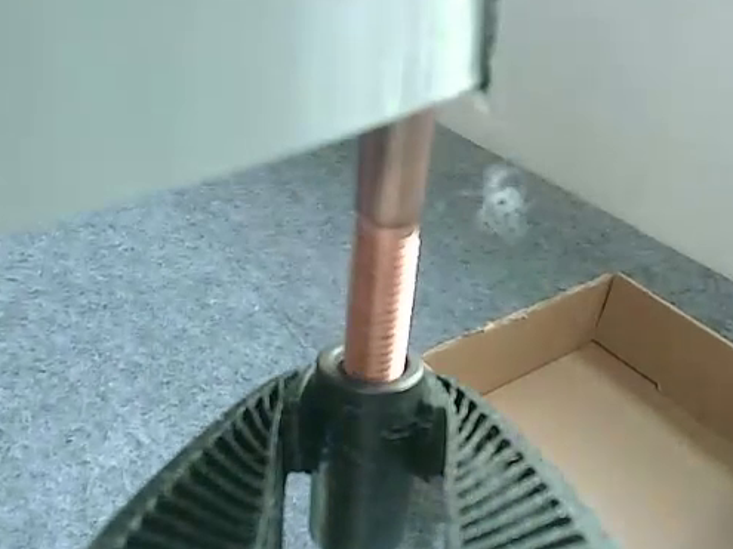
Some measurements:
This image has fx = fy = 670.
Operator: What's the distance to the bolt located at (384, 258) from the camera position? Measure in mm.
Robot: 97 mm.
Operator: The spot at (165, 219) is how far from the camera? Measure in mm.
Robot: 496 mm.
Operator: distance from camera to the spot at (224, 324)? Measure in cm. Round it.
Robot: 40 cm.
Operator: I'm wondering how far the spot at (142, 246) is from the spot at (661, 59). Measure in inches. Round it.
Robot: 16 in.
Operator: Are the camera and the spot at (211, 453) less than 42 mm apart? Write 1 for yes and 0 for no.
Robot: 0
